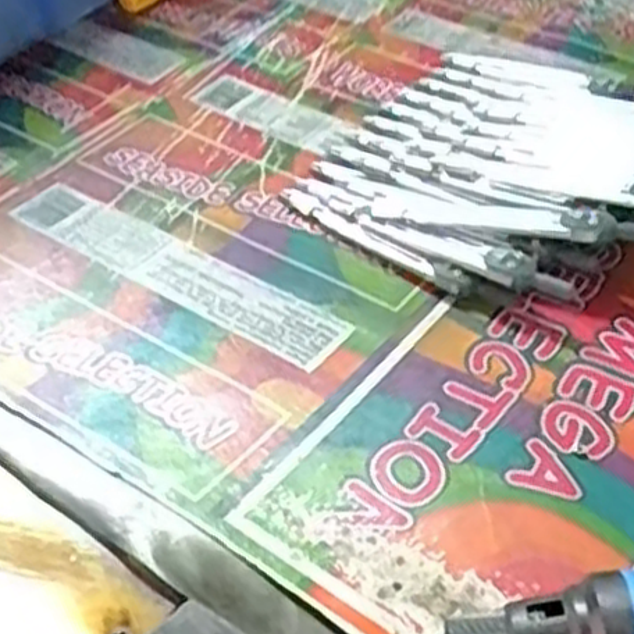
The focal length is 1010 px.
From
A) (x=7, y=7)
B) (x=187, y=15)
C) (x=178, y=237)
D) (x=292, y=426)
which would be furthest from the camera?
(x=187, y=15)

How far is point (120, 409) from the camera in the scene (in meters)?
0.329

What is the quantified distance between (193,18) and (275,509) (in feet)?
1.057

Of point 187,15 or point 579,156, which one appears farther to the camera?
point 187,15

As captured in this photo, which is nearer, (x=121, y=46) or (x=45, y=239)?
(x=45, y=239)

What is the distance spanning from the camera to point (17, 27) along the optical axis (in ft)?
1.610

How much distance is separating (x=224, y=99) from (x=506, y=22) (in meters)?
0.164

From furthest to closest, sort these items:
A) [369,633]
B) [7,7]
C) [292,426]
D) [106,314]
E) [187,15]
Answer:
[187,15] > [7,7] > [106,314] > [292,426] > [369,633]

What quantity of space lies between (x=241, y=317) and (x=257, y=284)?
19mm

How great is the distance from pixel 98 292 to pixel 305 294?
7.8 centimetres

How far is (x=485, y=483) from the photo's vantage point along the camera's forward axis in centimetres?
31.4

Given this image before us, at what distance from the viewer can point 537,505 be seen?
0.310m

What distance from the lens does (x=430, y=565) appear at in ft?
0.950

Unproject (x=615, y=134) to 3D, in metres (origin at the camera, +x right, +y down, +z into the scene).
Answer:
(0.118, -0.072, 0.402)

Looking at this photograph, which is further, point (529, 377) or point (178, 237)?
point (178, 237)

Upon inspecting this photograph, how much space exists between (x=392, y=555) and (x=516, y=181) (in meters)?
0.170

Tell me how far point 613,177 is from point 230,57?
0.689ft

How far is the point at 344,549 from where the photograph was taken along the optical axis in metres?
0.292

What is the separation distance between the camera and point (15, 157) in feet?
1.433

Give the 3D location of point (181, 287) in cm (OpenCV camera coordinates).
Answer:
(-5.1, -1.1, 37.9)

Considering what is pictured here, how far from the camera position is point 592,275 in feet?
1.239

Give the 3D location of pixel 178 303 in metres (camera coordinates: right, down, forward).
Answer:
(-0.051, -0.005, 0.372)

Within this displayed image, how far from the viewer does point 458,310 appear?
372mm
